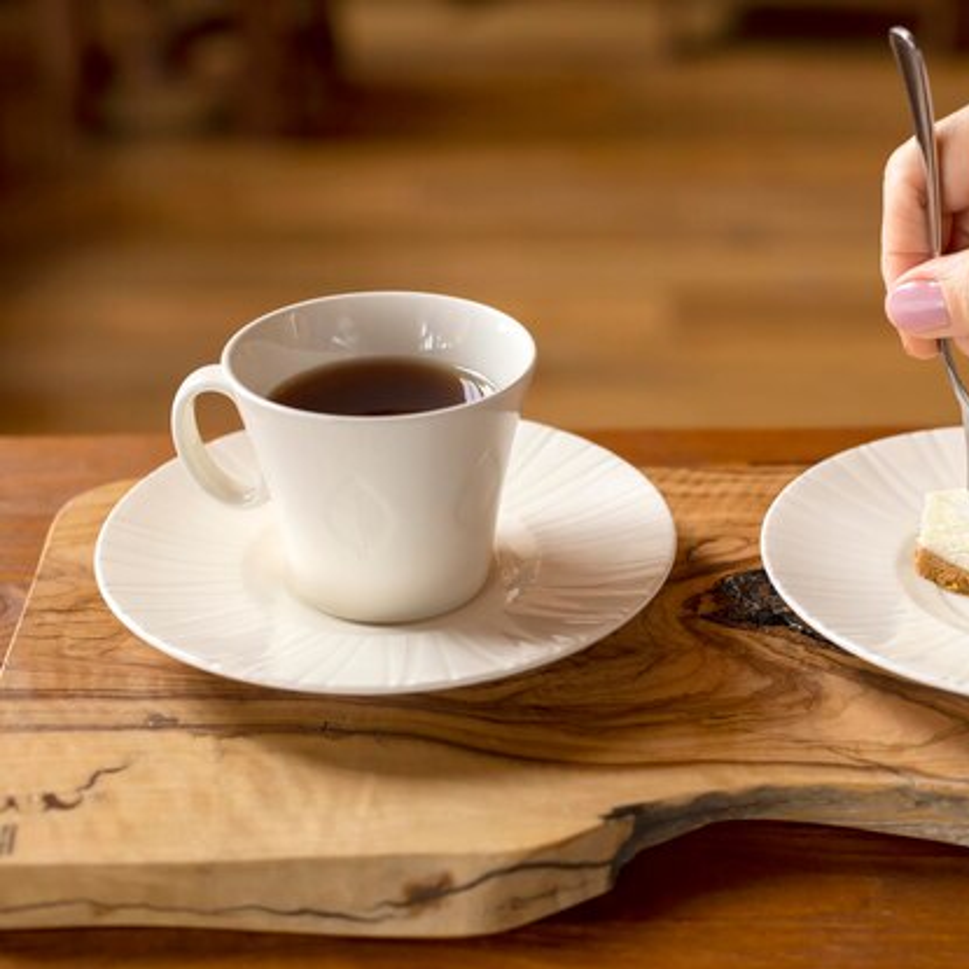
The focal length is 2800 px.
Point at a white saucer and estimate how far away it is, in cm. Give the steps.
Location: (293, 645)
Edges: (106, 598), (671, 561)
Apparent size = √((671 − 106)² + (598 − 561)²) = 566 px
Real size ≈ 15.0 cm
Depth = focal length × real size ÷ apparent size = 2800 × 15.0 ÷ 566 = 74.2 cm
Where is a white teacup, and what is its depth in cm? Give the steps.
Location: (370, 470)
Edges: (300, 307), (444, 610)
Apparent size = √((444 − 300)² + (610 − 307)²) = 335 px
Real size ≈ 8.7 cm
Depth = focal length × real size ÷ apparent size = 2800 × 8.7 ÷ 335 = 72.7 cm
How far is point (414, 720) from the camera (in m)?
0.710
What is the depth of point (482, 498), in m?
0.735
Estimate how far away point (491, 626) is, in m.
0.731
